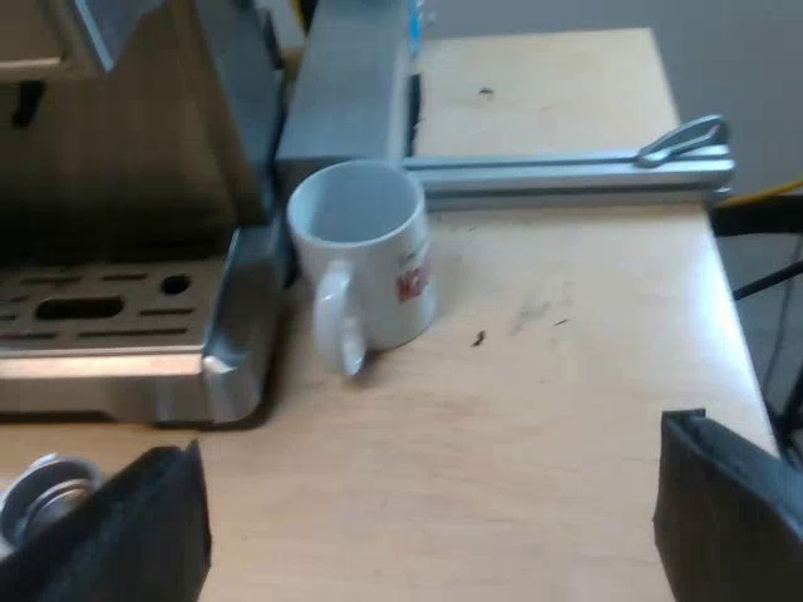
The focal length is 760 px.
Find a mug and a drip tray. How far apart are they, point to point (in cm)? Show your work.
Mug: at (370, 252), depth ~ 43.4 cm
Drip tray: at (114, 327), depth ~ 45.7 cm
Offset in the image plane ~ 15.8 cm
Depth offset = 45.7 - 43.4 = 2.3 cm
Distance = sqrt(offset in the image plane**2 + depth offset**2) = sqrt(15.8**2 + 2.3**2) = 16.0 cm
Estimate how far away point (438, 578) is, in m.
0.392
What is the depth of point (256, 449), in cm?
45.7
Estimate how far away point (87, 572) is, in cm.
7.4
